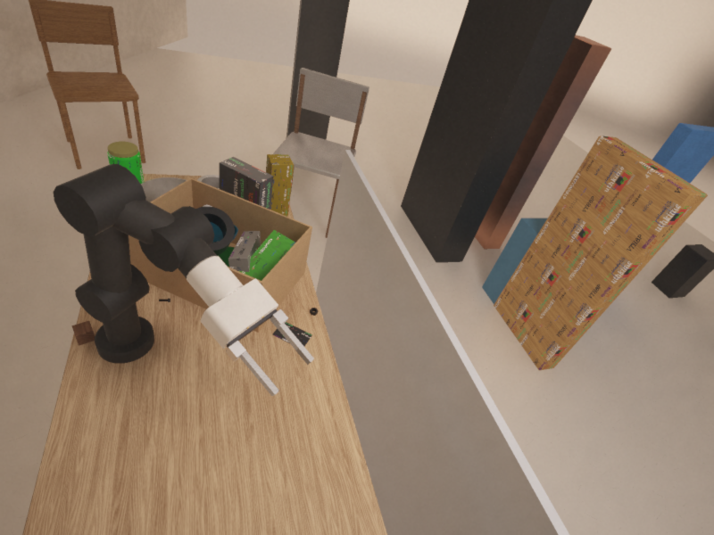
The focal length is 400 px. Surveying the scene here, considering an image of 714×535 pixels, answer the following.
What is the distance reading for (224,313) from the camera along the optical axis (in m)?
0.673

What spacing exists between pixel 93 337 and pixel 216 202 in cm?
46.6

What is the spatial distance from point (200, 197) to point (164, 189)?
23.4 centimetres

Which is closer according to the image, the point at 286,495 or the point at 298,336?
the point at 286,495

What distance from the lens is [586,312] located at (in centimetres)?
184.7

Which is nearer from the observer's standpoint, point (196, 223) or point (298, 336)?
point (196, 223)

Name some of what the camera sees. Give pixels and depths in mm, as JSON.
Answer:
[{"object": "cube", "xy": [83, 333], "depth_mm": 863}, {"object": "box", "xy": [280, 181], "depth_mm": 1268}]

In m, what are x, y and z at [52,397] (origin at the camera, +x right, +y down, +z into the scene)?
(-1.142, 0.487, 1.517)

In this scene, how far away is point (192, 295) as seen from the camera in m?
1.008

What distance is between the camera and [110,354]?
840mm

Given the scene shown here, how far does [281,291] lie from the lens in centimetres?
104.9

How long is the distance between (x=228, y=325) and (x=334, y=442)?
353mm

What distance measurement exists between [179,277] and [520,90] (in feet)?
5.886

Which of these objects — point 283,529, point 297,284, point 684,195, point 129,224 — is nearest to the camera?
point 129,224

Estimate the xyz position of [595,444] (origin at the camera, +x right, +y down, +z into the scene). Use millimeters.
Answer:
(1100, 816, 1866)

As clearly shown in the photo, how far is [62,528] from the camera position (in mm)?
638

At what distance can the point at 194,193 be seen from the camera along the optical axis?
116.4cm

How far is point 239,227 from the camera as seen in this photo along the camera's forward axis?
3.862 ft
